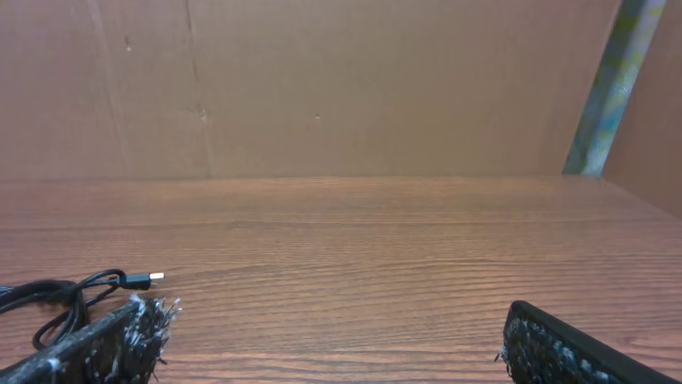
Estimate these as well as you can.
If a tag for the gripper must sit beside it facing the coil seen at (x=72, y=293), should it go on the gripper's left or right side?

Left.

If the camera panned left, would the silvery plug seen at (x=144, y=280)'s distance from the centre of the view grow?

No.

